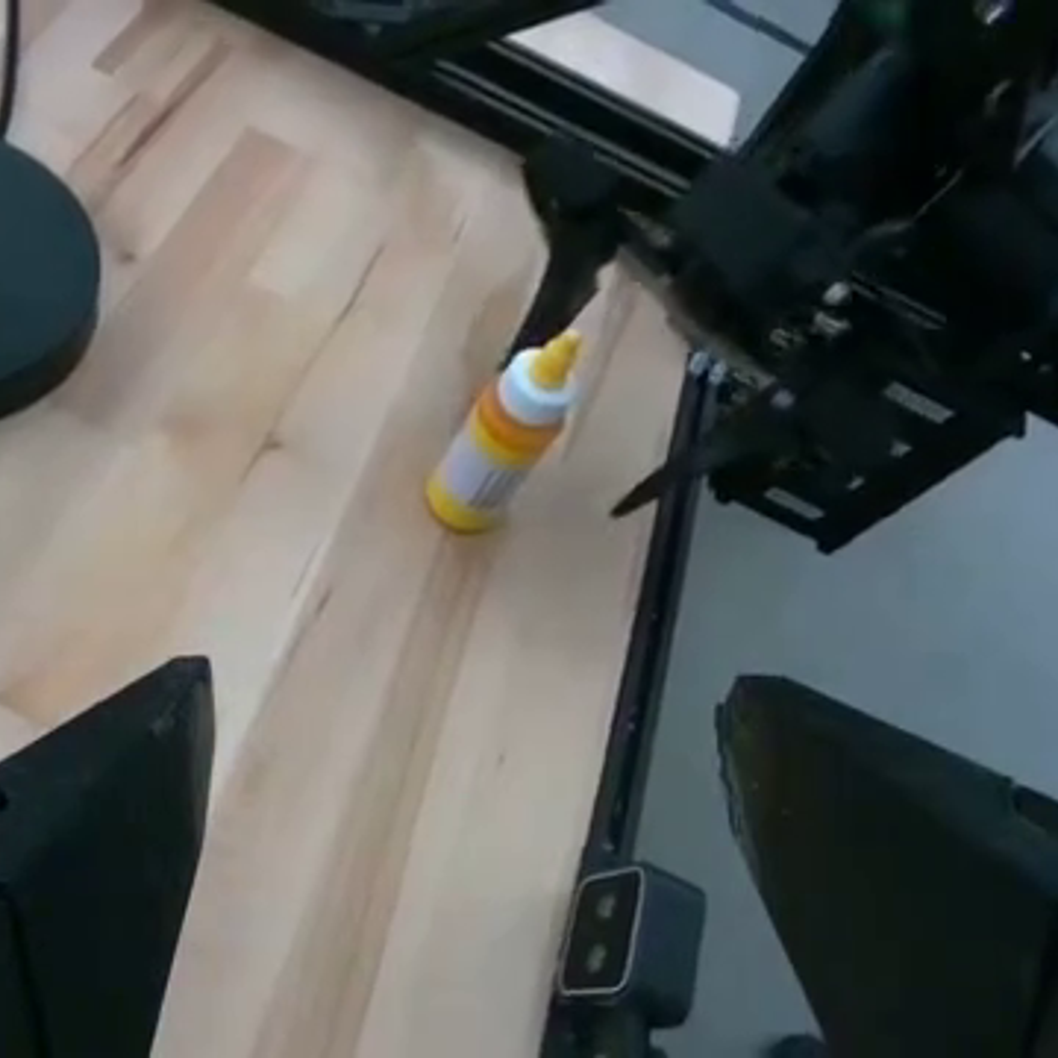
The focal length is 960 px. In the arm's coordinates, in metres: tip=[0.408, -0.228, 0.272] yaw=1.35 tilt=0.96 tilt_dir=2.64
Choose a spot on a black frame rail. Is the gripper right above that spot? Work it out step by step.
Black frame rail: at (633, 677)
Where the gripper would land: (131, 978)
Error right in the image ≈ 0.196 m
Error up in the image ≈ 0.129 m
Image right, in the arm's axes = (cos(yaw), sin(yaw)) = (cos(1.35), sin(1.35)) = (0.219, 0.976)
Image up, in the arm's axes = (-sin(yaw), cos(yaw)) = (-0.976, 0.219)
Move = error right × image right + error up × image up = 0.196 × (0.219, 0.976) + 0.129 × (-0.976, 0.219) = (-0.083, 0.220) m
Target = tip + move = (0.408, -0.228) + (-0.083, 0.220) = (0.325, -0.008) m
Distance to move = √((-0.083)² + 0.220²) = 0.235 m
Lined up (within 0.02 m)? 0.235 ≥ 0.02, so no
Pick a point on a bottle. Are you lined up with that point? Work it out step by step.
Bottle: at (498, 442)
Where the gripper would land: (131, 978)
Error right in the image ≈ 0.103 m
Error up in the image ≈ 0.190 m
Image right, in the arm's axes = (cos(yaw), sin(yaw)) = (cos(1.35), sin(1.35)) = (0.219, 0.976)
Image up, in the arm's axes = (-sin(yaw), cos(yaw)) = (-0.976, 0.219)
Move = error right × image right + error up × image up = 0.103 × (0.219, 0.976) + 0.190 × (-0.976, 0.219) = (-0.163, 0.142) m
Target = tip + move = (0.408, -0.228) + (-0.163, 0.142) = (0.245, -0.086) m
Distance to move = √((-0.163)² + 0.142²) = 0.216 m
Lined up (within 0.02 m)? 0.216 ≥ 0.02, so no
